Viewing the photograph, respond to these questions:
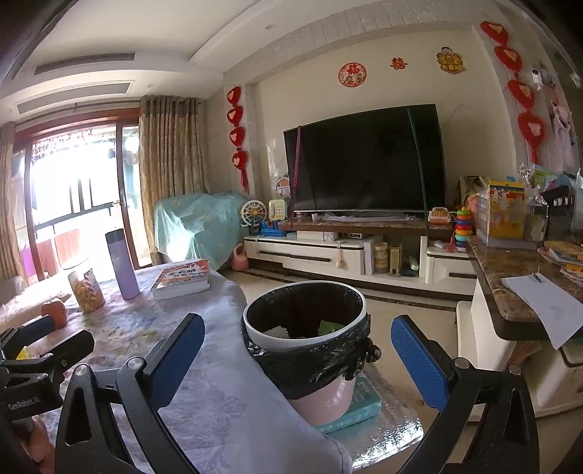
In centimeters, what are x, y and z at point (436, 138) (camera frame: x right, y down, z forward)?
(81.6, -64.9, 99.6)

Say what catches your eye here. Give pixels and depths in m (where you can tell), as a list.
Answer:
- black liner [309, 367]: 0.250 m
- cluttered marble counter [495, 267]

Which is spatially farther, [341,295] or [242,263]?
[242,263]

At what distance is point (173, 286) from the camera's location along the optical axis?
478mm

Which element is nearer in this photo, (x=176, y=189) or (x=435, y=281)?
(x=435, y=281)

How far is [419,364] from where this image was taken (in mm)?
75

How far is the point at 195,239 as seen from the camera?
168.8 cm

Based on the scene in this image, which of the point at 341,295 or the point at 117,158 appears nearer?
the point at 341,295

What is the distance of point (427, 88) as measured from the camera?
103.0cm

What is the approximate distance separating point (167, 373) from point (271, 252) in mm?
1748

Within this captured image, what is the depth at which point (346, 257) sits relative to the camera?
140.8cm

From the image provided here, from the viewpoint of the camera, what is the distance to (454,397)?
4.5 cm

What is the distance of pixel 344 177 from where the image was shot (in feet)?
4.78

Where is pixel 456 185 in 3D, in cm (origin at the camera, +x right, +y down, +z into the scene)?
(105.8, -42.9, 115.1)

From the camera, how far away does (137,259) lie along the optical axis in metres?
2.13

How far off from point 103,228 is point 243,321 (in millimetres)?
3557

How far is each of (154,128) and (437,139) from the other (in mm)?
2656

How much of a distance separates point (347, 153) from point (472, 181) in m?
0.87
